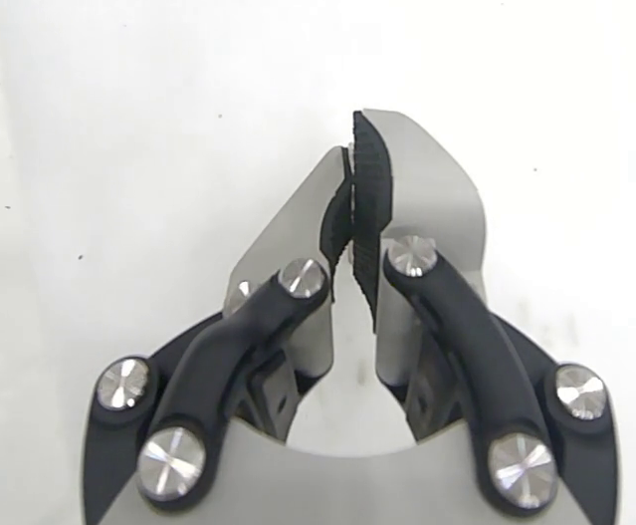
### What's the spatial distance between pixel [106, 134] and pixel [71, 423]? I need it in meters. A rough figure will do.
~0.11m

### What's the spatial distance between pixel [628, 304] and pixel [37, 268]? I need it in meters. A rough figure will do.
~0.24m

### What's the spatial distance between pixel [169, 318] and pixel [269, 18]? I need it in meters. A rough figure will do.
~0.14m

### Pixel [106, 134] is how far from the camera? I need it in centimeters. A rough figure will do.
~19cm

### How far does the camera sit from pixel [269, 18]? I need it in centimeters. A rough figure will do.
~21cm

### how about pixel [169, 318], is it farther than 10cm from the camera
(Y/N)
Y

